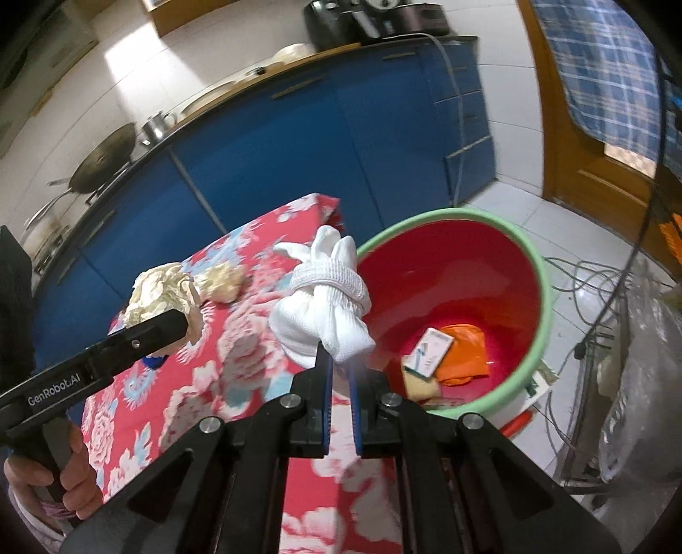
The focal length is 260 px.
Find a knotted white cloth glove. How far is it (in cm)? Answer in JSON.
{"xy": [327, 302], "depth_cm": 11.9}
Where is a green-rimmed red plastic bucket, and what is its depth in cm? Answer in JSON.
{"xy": [439, 268], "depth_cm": 35.5}
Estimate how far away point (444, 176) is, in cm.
96.5
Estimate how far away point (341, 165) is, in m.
0.74
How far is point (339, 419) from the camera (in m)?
0.16
